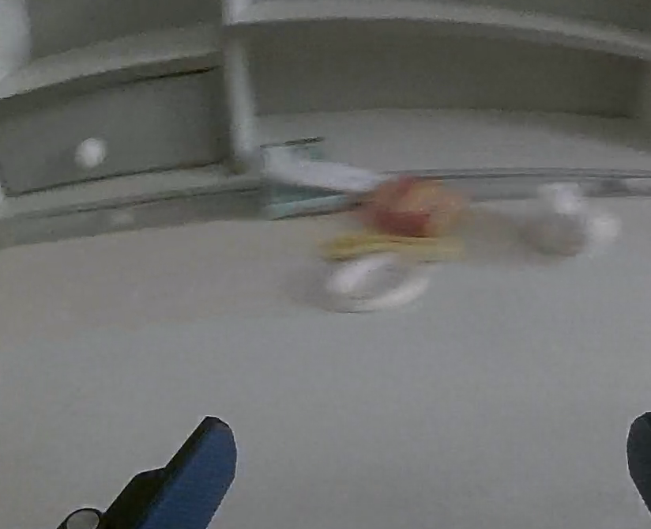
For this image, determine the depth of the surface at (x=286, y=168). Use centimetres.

Somewhere near 34.5 cm.

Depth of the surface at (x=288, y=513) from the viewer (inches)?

The depth is 6.7 in.

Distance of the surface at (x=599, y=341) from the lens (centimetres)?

Somewhere near 23.2 cm.

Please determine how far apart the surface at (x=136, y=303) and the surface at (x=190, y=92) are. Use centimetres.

About 16.0 cm, straight-line.

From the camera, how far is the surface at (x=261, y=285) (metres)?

About 0.285 m from the camera.

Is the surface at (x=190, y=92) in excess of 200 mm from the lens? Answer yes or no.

Yes.

